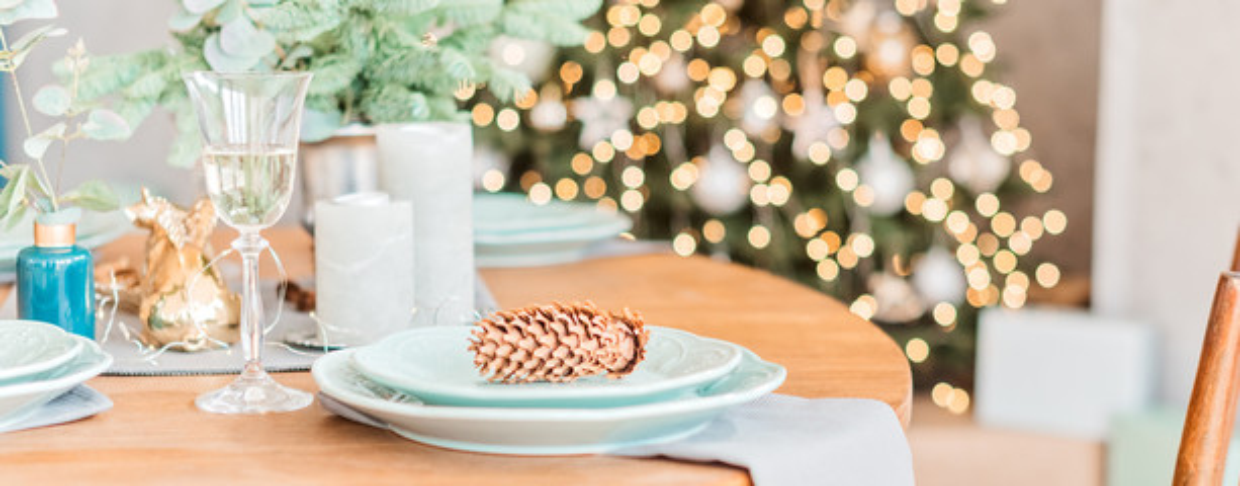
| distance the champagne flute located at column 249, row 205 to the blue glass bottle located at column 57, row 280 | 0.2 m |
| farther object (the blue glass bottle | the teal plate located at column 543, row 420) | the blue glass bottle |
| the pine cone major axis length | 0.1 m |
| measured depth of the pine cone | 1.2 m |
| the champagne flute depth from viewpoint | 1.3 m |
